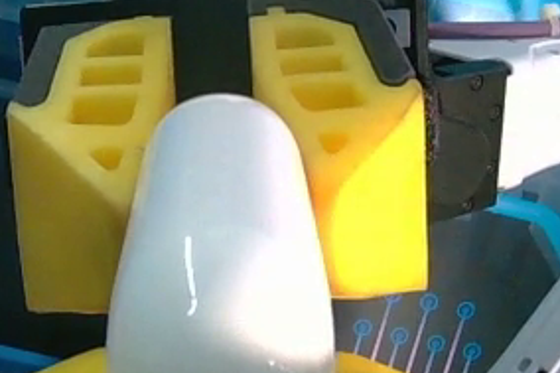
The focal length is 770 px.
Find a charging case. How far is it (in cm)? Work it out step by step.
Position in the image: (217, 297)
Opposite edges: (107, 343), (334, 343)
Apparent span = 334 - 107 = 227 px
Real span: about 2.1 cm
Distance from the camera = focal length * real span / apparent span = 770 * 2.1 / 227 = 7.1 cm
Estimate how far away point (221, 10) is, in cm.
15.8
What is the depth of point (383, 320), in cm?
72.7
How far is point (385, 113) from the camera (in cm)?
11.3
